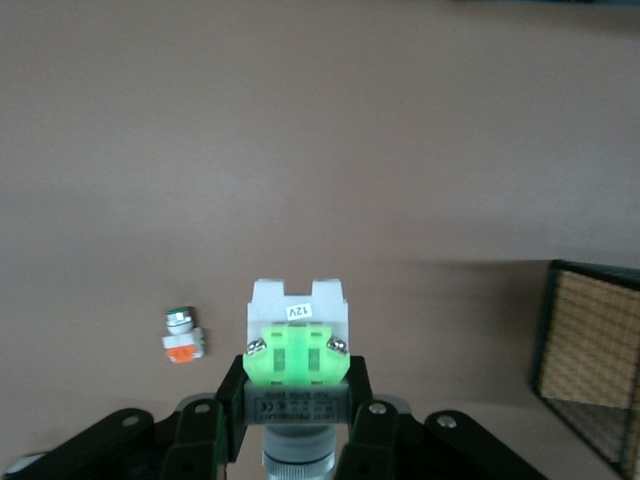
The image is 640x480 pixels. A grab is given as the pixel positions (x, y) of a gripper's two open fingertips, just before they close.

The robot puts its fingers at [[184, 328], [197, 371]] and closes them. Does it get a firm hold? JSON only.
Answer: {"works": false, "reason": "finger_hits_object"}

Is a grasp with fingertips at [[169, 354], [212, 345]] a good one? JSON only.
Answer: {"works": true}

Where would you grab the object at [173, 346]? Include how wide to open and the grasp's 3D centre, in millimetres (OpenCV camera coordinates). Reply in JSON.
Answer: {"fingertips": [[159, 340], [211, 326]], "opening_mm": 72, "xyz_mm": [-173, 112, 486]}

